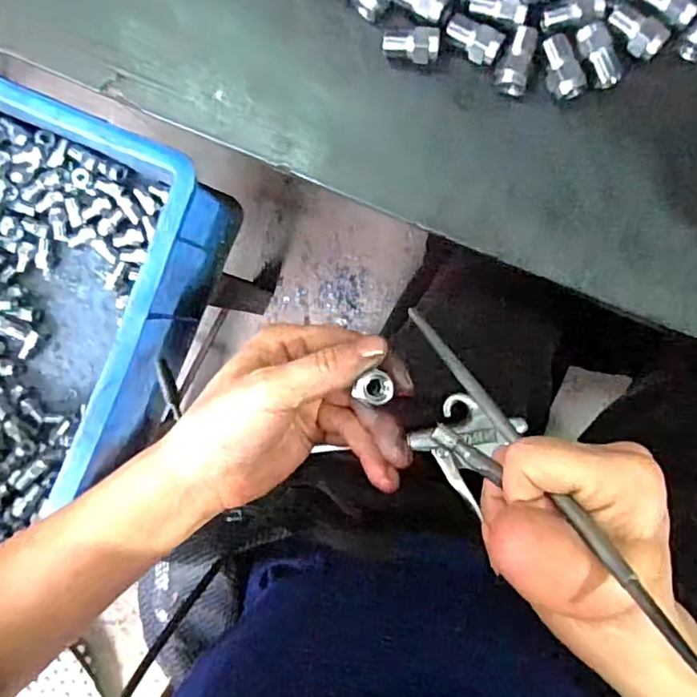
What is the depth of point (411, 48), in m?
0.299
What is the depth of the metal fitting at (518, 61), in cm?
30.1
